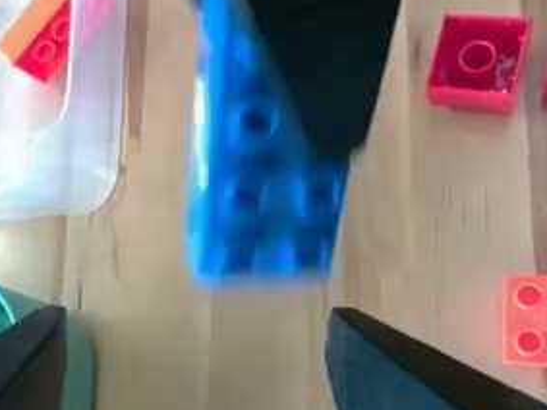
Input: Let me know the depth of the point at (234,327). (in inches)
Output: 11.4 inches
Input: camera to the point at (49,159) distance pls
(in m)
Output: 0.269 metres
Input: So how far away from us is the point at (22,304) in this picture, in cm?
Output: 26.1 centimetres
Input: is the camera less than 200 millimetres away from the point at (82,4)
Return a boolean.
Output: false
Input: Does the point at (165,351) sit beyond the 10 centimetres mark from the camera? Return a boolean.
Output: true
